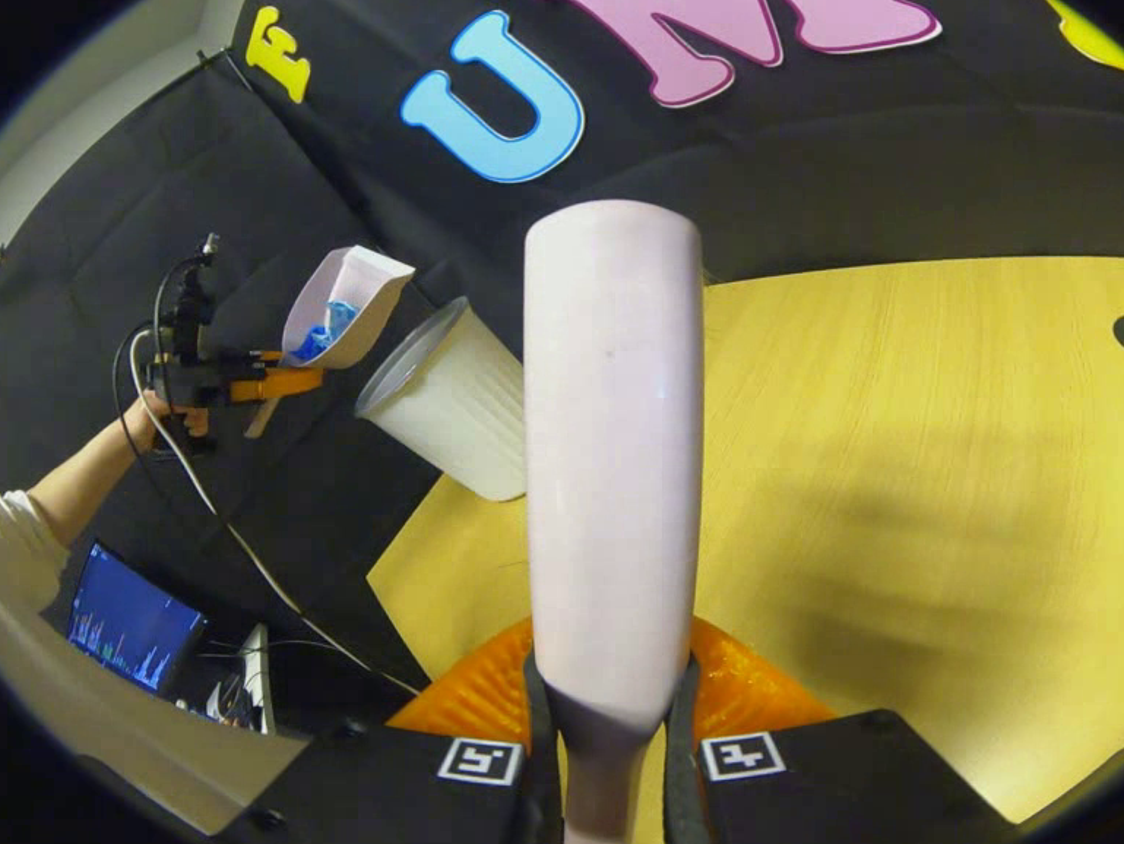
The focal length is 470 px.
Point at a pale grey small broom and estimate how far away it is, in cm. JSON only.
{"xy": [614, 468], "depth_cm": 8.3}
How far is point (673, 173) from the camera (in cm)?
55.4
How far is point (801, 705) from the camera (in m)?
0.07
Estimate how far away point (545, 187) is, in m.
0.69
